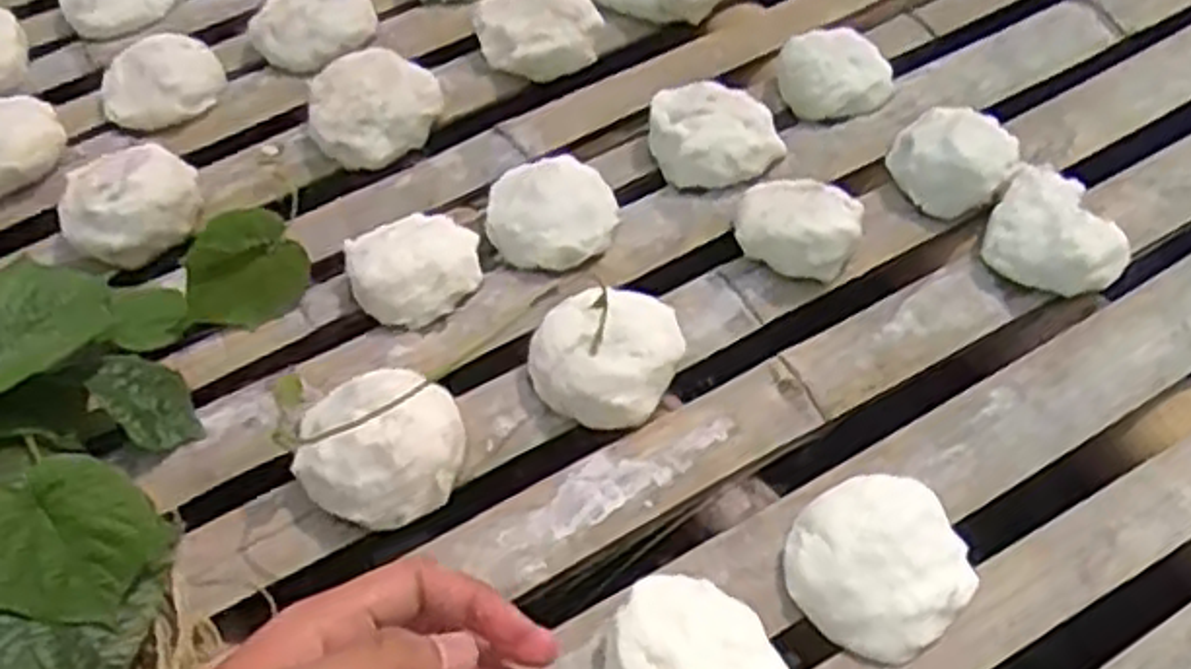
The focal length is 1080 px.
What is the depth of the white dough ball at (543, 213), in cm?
65.8
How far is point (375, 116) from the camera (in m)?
0.701
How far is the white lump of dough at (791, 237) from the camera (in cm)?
63.6
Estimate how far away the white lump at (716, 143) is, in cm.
68.8
